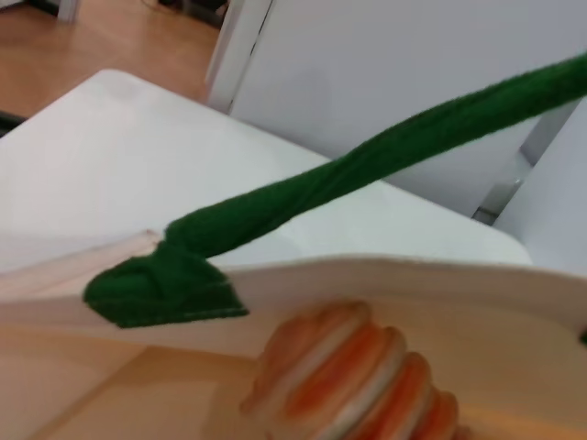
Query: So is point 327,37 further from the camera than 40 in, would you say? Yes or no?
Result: no
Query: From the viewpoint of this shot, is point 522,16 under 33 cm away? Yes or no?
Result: no
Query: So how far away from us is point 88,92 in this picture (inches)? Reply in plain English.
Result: In this image, the depth of point 88,92 is roughly 23.2 in.
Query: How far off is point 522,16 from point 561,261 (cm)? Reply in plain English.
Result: From point 561,261 to point 522,16 it is 29.4 cm.
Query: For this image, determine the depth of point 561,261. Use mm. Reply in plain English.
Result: The camera sees point 561,261 at a depth of 668 mm.
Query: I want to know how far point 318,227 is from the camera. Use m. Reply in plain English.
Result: From where the picture was taken, point 318,227 is about 0.552 m away.
